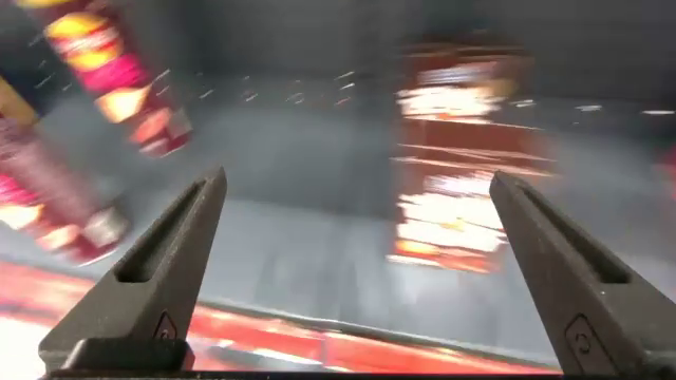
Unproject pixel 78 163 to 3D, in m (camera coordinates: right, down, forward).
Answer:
(-0.357, -0.037, 0.477)

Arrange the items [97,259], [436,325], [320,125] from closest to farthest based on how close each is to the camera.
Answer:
[436,325] → [97,259] → [320,125]

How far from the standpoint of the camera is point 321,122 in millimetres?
460

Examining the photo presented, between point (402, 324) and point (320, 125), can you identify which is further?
point (320, 125)

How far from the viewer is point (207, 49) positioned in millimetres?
475

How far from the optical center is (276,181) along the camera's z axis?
41.4cm

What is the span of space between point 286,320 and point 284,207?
0.412 ft

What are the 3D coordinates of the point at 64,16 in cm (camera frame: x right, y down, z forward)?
(-24.1, -15.4, 30.6)

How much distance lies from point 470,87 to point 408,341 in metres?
0.219

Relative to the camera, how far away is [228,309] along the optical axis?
0.321m

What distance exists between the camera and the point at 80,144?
501 millimetres

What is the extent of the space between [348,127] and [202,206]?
36.6 centimetres

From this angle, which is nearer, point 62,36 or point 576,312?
point 576,312

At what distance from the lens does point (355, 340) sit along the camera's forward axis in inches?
11.56

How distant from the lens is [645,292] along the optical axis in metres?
0.072

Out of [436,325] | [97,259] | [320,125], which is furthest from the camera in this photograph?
[320,125]

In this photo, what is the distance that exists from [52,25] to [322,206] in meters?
0.301

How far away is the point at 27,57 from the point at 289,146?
0.486 meters

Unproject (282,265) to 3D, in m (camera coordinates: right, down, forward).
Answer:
(-0.054, 0.075, 0.343)

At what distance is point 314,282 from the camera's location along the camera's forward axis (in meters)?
0.328

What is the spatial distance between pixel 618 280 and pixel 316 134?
0.396 metres

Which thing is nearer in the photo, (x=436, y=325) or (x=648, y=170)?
(x=436, y=325)

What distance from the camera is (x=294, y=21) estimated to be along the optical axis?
1.345 ft
